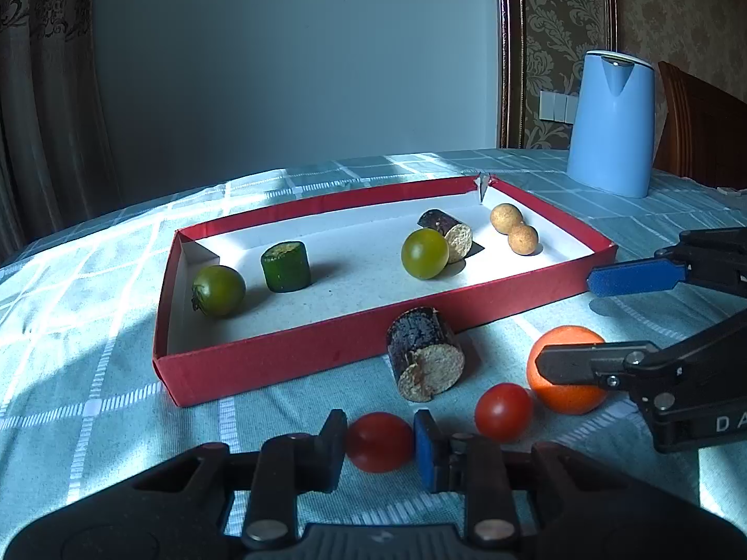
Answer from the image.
- In a NumPy image array indexed as img[row, col] with row 0 at the top, is the row index of the red cherry tomato near (379, 440) larger than that of the dark cut cylinder near (425, 353)?
- Yes
- With y measured downward from the top of the image, whose center has the higher y number, the dark cut cylinder near (425, 353) or the red cherry tomato near (379, 440)?
- The red cherry tomato
